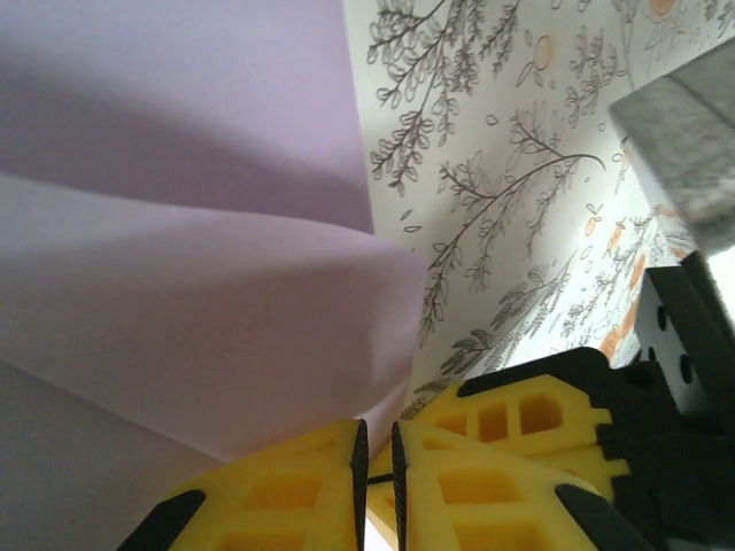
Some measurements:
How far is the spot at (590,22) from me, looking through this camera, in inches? Looks like 5.4 in.
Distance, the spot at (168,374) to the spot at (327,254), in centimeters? I'd say 3.6 cm.
